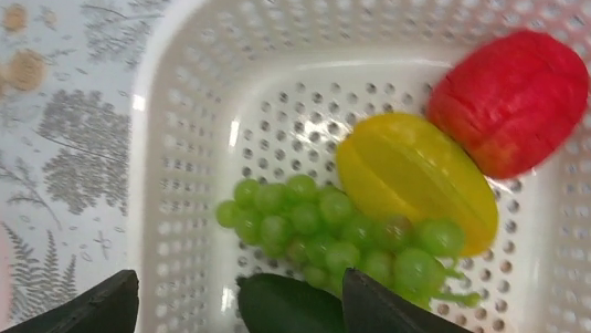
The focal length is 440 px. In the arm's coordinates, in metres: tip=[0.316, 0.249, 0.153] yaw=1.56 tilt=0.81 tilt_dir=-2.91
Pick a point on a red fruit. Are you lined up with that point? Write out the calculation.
Red fruit: at (512, 103)
Going straight down, the gripper lands at: (285, 242)
Error right in the image ≈ 0.103 m
Error up in the image ≈ 0.068 m
Image right, in the arm's axes = (cos(yaw), sin(yaw)) = (cos(1.56), sin(1.56)) = (0.011, 1.000)
Image up, in the arm's axes = (-sin(yaw), cos(yaw)) = (-1.000, 0.011)
Move = error right · image right + error up · image up = 0.103 · (0.011, 1.000) + 0.068 · (-1.000, 0.011) = (-0.067, 0.104) m
Goal = tip + move = (0.316, 0.249) + (-0.067, 0.104) = (0.249, 0.353) m
Length of the move = √((-0.067)² + 0.104²) = 0.124 m
Lined up (within 0.02 m)? 0.124 ≥ 0.02, so no
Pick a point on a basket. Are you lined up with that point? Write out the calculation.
Basket: at (283, 49)
Going straight down, the gripper lands at: (285, 242)
Error right in the image ≈ -0.005 m
Error up in the image ≈ 0.113 m
Image right, in the arm's axes = (cos(yaw), sin(yaw)) = (cos(1.56), sin(1.56)) = (0.011, 1.000)
Image up, in the arm's axes = (-sin(yaw), cos(yaw)) = (-1.000, 0.011)
Move = error right · image right + error up · image up = -0.005 · (0.011, 1.000) + 0.113 · (-1.000, 0.011) = (-0.113, -0.004) m
Goal = tip + move = (0.316, 0.249) + (-0.113, -0.004) = (0.203, 0.245) m
Length of the move = √((-0.113)² + (-0.004)²) = 0.113 m
Lined up (within 0.02 m)? 0.113 ≥ 0.02, so no
